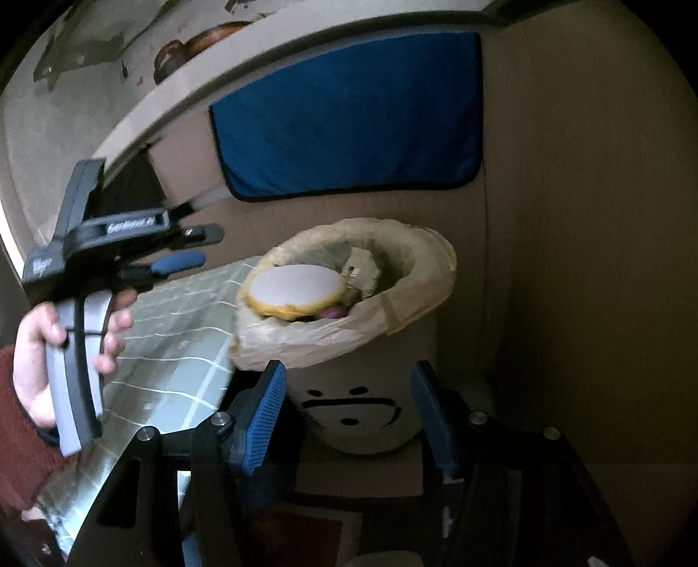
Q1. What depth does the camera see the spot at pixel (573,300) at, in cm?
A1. It's roughly 22.4 cm from the lens.

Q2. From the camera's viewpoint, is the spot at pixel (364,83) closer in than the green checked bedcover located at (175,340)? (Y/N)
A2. Y.

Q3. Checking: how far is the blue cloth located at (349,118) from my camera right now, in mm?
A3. The blue cloth located at (349,118) sits about 283 mm away.

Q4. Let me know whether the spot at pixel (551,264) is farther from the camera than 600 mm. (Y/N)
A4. N.

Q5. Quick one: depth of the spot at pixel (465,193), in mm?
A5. Looks like 330 mm.

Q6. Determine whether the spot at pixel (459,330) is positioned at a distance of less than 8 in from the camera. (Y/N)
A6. N.

